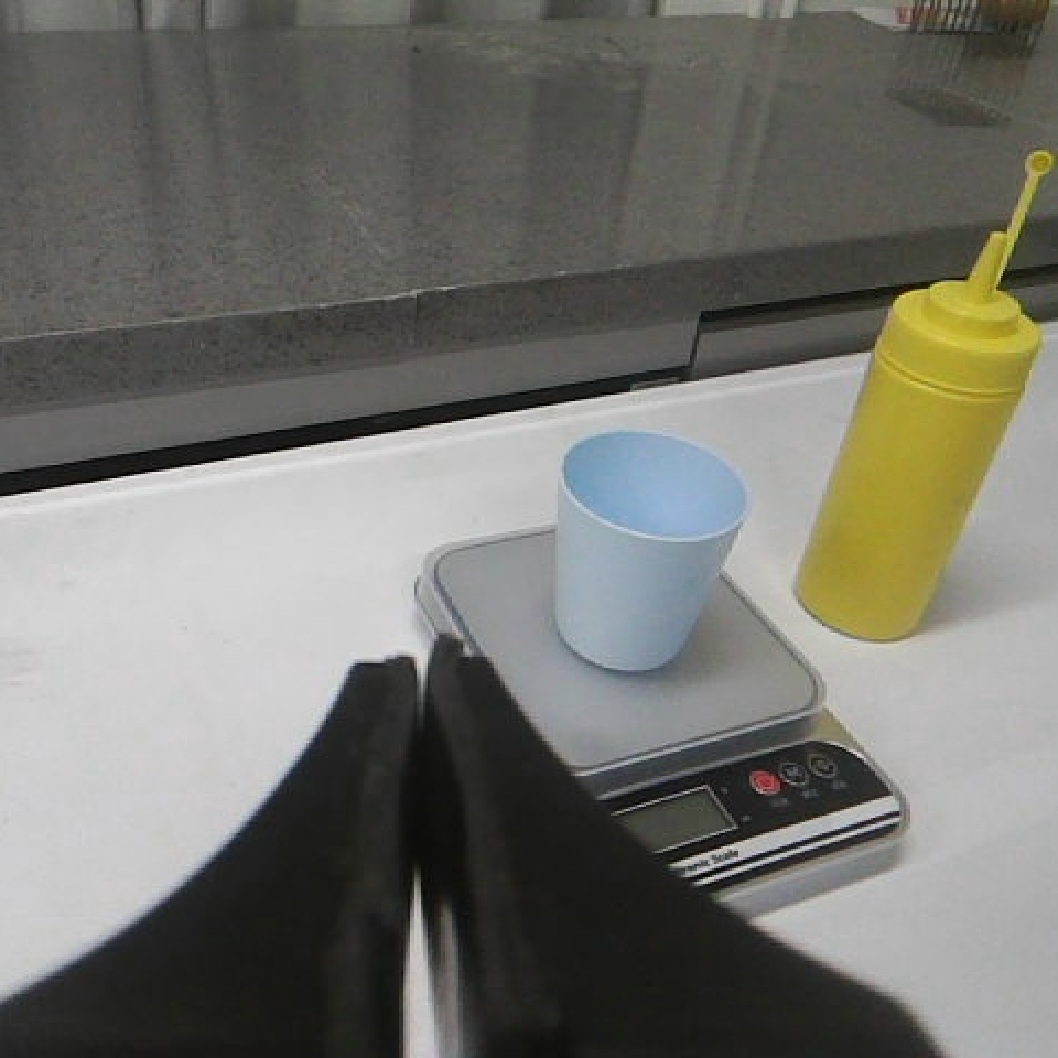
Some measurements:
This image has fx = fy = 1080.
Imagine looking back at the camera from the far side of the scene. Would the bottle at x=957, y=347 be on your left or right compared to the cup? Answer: left
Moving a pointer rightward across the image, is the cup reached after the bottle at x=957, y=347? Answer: no
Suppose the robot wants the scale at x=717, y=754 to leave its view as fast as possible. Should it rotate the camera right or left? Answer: left
